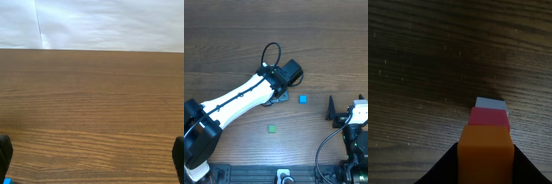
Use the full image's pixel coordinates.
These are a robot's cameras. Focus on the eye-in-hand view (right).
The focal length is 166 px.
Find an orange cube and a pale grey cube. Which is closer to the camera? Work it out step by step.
Orange cube: at (486, 152), depth ≈ 7.6 cm
Pale grey cube: at (491, 104), depth ≈ 13.8 cm
Depths: 7.6 < 13.8
Closer: orange cube
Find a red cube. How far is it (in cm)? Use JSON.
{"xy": [489, 117], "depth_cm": 10.9}
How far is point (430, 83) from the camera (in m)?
0.147
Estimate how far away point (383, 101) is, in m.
0.152
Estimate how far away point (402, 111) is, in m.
0.154
